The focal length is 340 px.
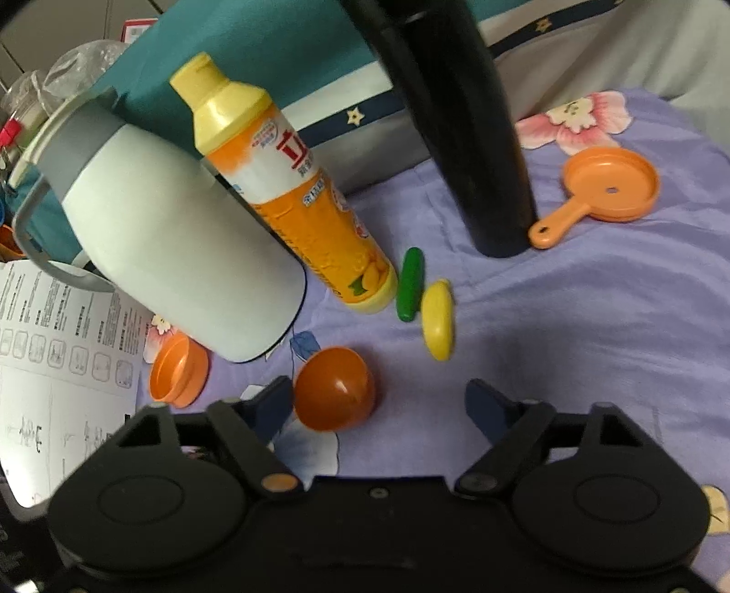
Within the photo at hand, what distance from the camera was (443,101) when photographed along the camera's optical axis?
6.68 inches

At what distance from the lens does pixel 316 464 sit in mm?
242

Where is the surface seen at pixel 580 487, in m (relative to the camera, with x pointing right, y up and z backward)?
(0.038, -0.035, -0.048)

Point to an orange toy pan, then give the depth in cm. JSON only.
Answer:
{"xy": [607, 186], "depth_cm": 23.1}

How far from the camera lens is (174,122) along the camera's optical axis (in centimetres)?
24.3

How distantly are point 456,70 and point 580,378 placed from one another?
0.655 ft

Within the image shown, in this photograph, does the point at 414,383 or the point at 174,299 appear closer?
the point at 414,383

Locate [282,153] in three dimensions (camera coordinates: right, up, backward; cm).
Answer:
(-5.6, 8.7, -18.1)

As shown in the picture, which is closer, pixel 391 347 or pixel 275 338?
pixel 391 347

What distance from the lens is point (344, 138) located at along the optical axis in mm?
277

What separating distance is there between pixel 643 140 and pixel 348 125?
30.5cm

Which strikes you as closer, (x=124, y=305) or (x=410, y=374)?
(x=410, y=374)

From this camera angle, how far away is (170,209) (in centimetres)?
22.4

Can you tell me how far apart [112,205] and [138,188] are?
26 millimetres

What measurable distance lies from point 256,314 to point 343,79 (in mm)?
228

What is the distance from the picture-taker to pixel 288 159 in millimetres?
185

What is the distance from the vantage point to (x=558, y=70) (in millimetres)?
240

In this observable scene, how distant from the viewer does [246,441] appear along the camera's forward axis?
0.228ft
